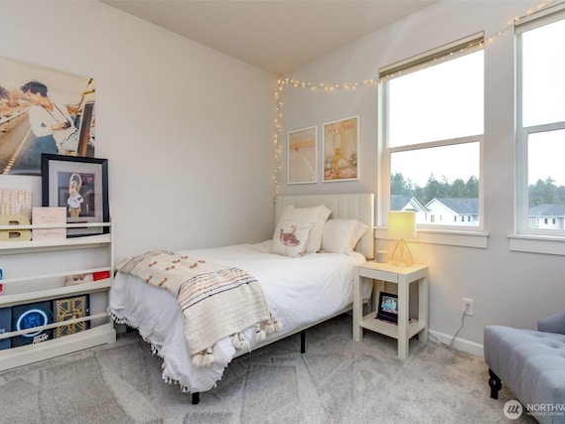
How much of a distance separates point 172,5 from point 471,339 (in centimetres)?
358

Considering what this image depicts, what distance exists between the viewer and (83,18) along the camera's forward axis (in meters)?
2.37

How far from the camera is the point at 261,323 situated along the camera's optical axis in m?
1.71

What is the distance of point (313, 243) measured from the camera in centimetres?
274

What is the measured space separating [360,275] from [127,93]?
8.31ft

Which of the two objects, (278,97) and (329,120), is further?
(278,97)

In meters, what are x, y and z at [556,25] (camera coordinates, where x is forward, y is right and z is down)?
(2.01, 1.81, -1.23)

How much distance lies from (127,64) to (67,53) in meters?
0.44

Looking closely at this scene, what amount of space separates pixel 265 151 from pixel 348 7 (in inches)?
68.0

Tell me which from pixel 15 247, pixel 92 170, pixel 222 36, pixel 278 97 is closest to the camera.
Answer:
pixel 15 247

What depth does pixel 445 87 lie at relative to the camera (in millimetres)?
2512

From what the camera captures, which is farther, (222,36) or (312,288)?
(222,36)

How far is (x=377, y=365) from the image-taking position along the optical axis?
2046 millimetres

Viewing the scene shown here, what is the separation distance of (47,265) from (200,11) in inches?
95.0

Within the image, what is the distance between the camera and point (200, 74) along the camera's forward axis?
3100mm

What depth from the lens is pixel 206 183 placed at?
3.16 m

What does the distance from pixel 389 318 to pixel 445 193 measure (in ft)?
3.68

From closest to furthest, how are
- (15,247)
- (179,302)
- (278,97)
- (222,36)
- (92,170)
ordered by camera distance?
(179,302) < (15,247) < (92,170) < (222,36) < (278,97)

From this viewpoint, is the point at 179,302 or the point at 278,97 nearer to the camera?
the point at 179,302

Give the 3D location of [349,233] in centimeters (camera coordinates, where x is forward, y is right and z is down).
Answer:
(276, 61, 20)

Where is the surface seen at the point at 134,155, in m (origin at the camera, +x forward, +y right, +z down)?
(2.65, -1.32, -0.51)

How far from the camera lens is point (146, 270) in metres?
2.02

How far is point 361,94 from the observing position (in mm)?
2976
